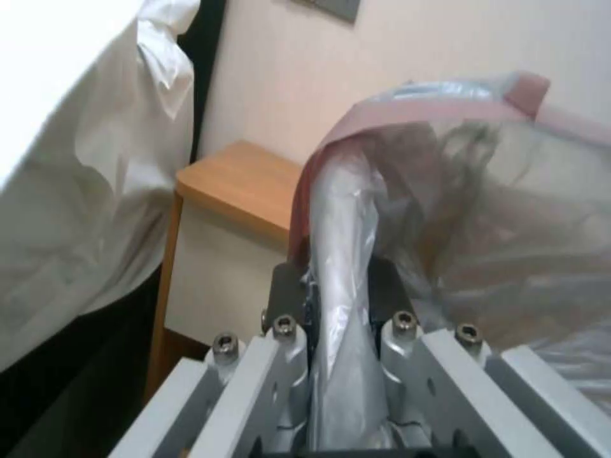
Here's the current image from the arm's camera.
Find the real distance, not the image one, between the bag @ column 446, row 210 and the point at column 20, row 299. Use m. About 0.269 m.
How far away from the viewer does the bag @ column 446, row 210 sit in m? About 0.152 m.
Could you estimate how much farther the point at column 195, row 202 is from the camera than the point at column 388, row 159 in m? About 0.245 m.
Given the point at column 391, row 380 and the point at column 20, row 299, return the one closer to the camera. The point at column 391, row 380.
